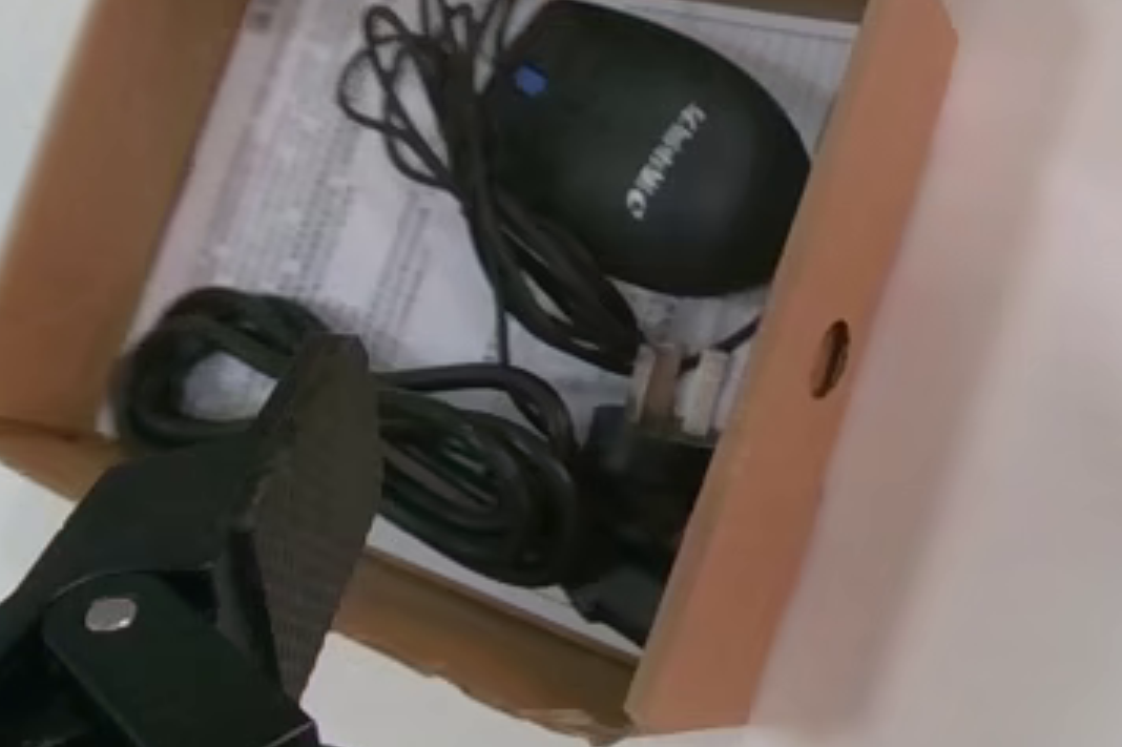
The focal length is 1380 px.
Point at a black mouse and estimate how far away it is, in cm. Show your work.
Pixel: (644, 140)
Endpoints: (592, 253), (697, 44)
Size in pixels = √((697 - 592)² + (253 - 44)²) = 234 px
Actual size ≈ 5.7 cm
Depth = focal length × actual size / size in pixels = 1380 × 5.7 / 234 = 33.6 cm
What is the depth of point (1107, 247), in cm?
32.0
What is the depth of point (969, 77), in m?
0.341
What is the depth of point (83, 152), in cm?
39.9
